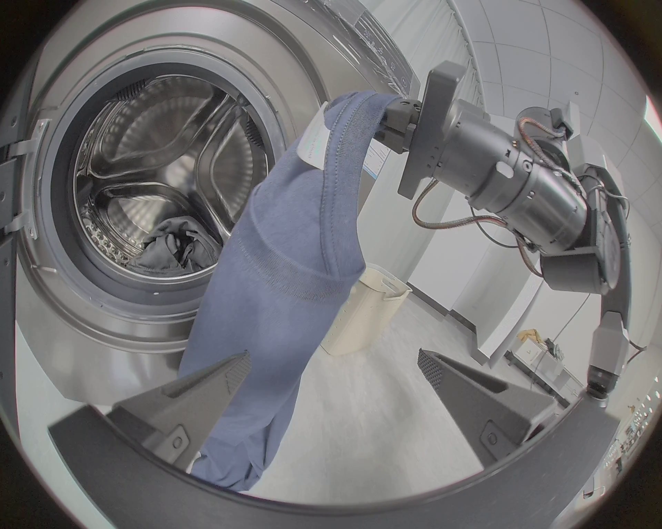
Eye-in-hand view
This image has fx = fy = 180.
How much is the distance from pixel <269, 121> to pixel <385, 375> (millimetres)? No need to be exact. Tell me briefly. Around 901mm, point to point.
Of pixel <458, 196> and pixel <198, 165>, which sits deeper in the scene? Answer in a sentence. That's pixel <458, 196>.
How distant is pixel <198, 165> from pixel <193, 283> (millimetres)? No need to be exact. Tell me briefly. Around 286mm.
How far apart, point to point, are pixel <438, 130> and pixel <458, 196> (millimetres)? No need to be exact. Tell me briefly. Somewhere around 2568mm.
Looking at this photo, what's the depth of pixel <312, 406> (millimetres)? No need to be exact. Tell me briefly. Estimated at 452mm.
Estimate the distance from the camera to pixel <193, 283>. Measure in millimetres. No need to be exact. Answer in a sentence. The depth is 246mm.
